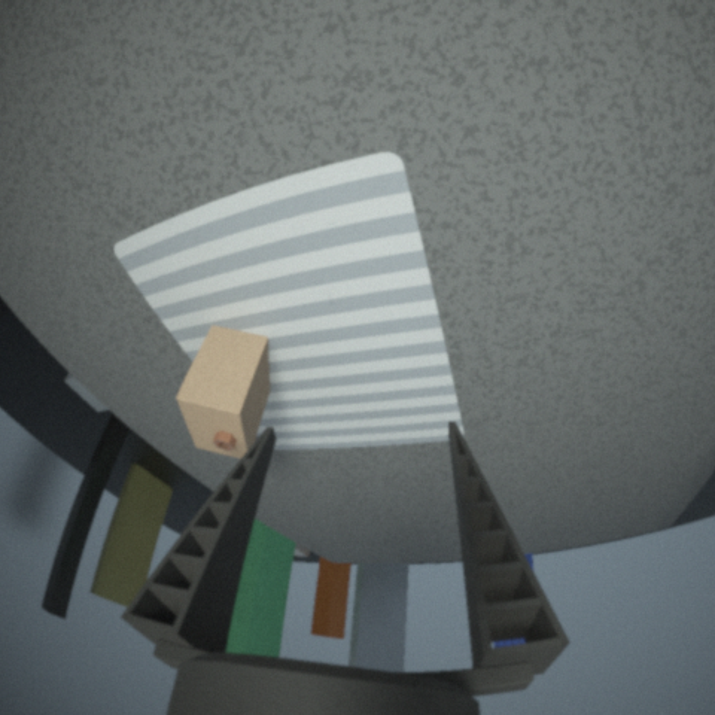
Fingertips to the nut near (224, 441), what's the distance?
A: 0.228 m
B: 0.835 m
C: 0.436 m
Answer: A
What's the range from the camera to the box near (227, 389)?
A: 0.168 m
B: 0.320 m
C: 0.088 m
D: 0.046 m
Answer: B
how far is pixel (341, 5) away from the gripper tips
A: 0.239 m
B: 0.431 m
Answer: A
